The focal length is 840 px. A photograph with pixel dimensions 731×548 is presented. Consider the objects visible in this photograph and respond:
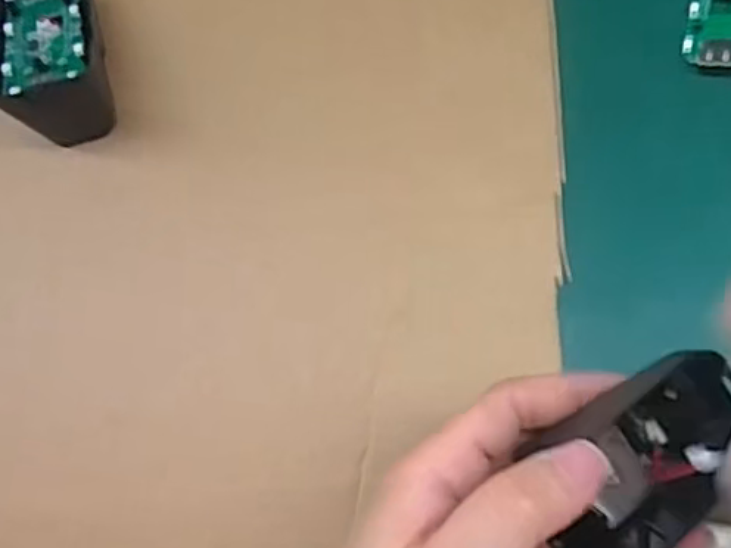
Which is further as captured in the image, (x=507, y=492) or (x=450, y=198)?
(x=450, y=198)

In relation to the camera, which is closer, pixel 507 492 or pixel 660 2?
pixel 507 492

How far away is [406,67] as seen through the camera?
1.171 feet

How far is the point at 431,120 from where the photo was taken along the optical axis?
0.348 m

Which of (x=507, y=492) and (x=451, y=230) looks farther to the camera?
(x=451, y=230)

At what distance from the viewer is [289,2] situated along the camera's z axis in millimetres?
375

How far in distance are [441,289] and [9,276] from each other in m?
0.450

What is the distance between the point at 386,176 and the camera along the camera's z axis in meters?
0.343

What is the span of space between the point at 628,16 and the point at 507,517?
0.228 meters

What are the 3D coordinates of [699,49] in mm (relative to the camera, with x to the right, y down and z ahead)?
(130, -85, 335)

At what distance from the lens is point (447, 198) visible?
337 millimetres

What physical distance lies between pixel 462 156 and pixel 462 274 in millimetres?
49

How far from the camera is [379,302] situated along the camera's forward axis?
1.071 feet

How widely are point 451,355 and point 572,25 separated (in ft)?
0.463

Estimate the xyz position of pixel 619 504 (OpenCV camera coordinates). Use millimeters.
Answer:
(74, 67, 235)

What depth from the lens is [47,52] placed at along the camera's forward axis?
332 millimetres

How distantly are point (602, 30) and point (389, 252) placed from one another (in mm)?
122

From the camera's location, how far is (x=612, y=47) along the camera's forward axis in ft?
1.121

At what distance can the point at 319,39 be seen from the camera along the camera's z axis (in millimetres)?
368

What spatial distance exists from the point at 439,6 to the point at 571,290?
13.2 centimetres

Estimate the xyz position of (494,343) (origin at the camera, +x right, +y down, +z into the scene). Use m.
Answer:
(0.049, 0.027, 0.314)
